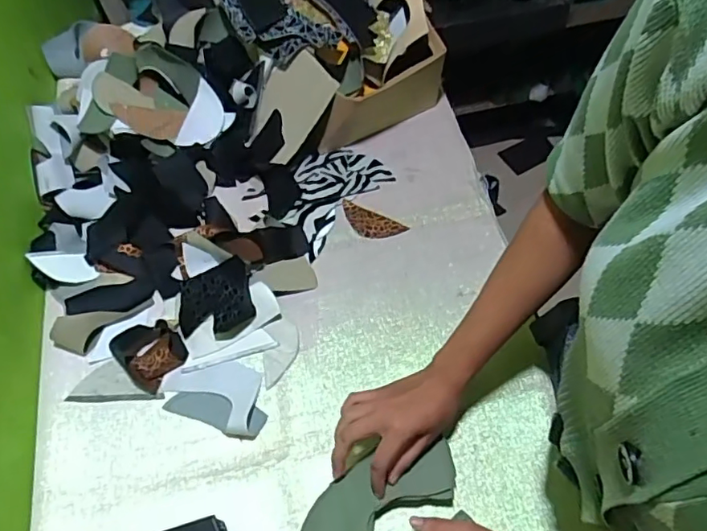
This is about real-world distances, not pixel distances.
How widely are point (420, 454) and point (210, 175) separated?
0.476 m

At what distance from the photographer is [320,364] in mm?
663

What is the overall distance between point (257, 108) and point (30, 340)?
1.417ft

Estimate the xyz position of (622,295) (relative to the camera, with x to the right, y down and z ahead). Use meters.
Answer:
(0.139, 0.016, 0.287)

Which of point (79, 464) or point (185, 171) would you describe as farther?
point (185, 171)

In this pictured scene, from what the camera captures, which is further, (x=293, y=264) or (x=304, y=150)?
(x=304, y=150)

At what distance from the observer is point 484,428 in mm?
618

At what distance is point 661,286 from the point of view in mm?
258

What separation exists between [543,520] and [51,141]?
0.787 metres

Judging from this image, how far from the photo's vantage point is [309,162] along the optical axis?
828mm

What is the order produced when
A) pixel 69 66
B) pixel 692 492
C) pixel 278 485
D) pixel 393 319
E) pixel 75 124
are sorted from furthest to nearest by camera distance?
pixel 69 66 > pixel 75 124 > pixel 393 319 > pixel 278 485 > pixel 692 492

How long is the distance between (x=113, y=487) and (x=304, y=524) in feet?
0.728

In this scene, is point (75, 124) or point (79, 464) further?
point (75, 124)

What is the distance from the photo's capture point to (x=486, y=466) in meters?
0.598

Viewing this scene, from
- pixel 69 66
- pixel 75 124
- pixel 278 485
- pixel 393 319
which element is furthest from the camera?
pixel 69 66

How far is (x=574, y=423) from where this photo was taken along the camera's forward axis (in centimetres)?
41.2

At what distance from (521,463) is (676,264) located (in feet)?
1.359

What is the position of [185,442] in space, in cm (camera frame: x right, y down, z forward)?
(-18.9, 19.9, 62.5)

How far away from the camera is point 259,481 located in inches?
23.45

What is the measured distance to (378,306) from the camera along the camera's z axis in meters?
0.705

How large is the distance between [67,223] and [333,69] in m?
0.429

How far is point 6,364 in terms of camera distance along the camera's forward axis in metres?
0.618

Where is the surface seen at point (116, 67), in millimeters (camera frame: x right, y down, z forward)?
(-327, -271, 764)
